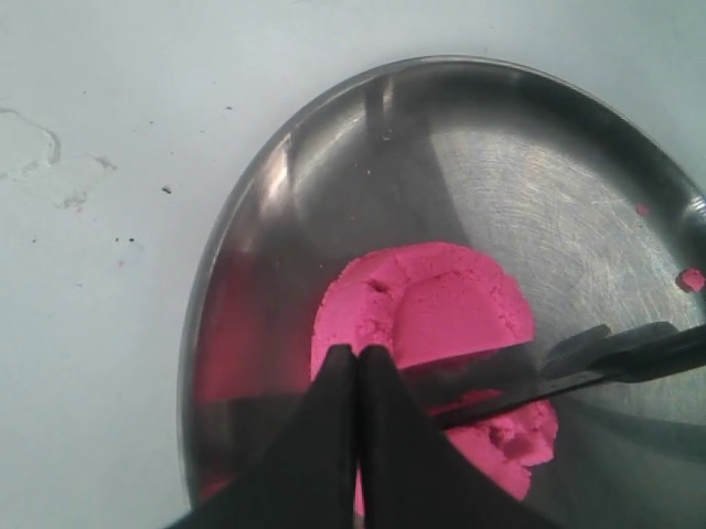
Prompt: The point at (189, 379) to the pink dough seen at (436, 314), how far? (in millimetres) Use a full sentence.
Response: The distance of the point at (189, 379) from the pink dough seen at (436, 314) is about 74 millimetres.

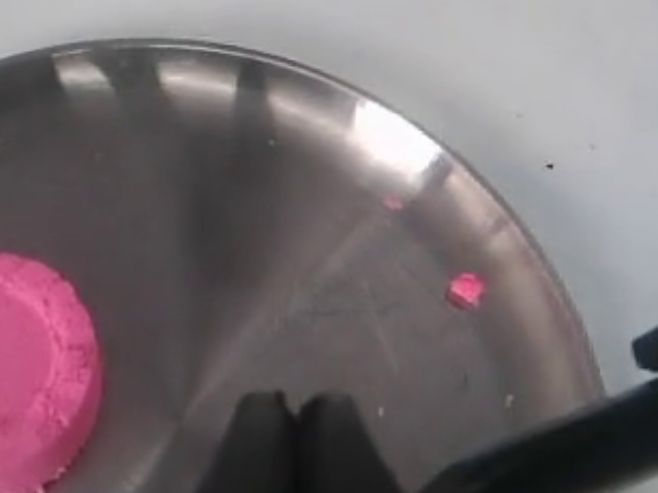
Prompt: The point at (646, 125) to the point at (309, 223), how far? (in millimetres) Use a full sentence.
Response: The distance of the point at (646, 125) from the point at (309, 223) is about 147 millimetres.

